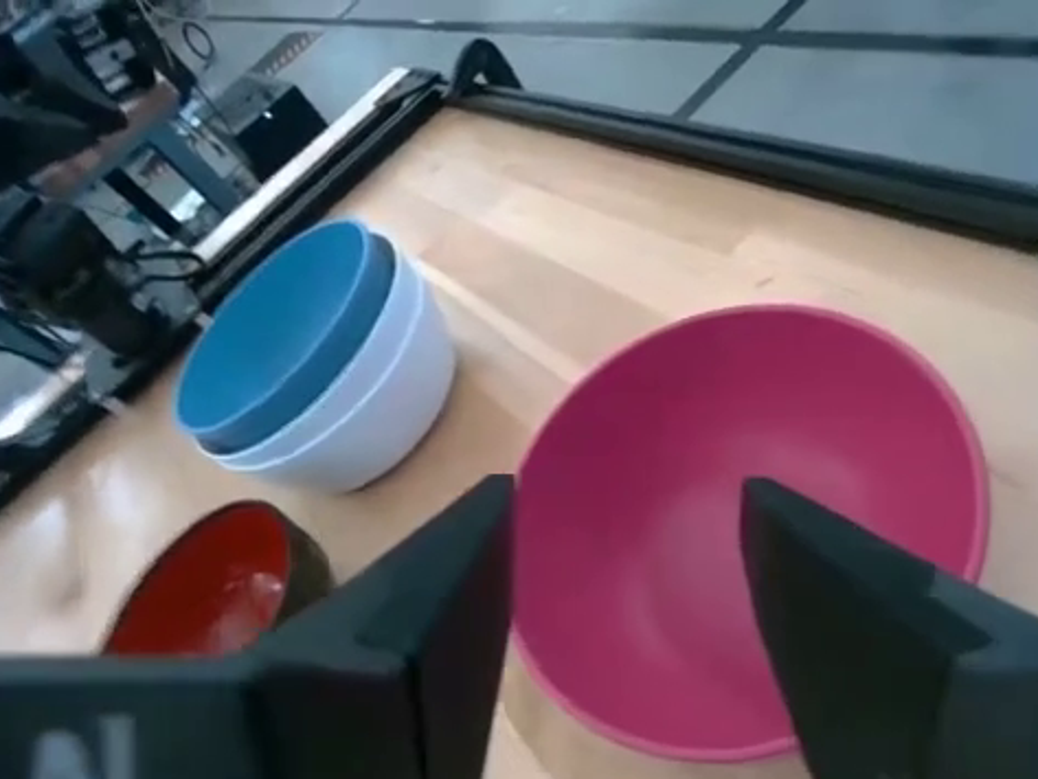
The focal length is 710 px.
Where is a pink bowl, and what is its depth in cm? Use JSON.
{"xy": [773, 391], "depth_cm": 26.2}
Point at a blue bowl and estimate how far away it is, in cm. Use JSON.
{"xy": [295, 319], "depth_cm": 43.4}
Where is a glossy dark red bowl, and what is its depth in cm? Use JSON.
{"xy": [240, 571], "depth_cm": 35.5}
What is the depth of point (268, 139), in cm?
234.2
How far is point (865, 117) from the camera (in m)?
1.74
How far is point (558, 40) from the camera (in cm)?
308.6
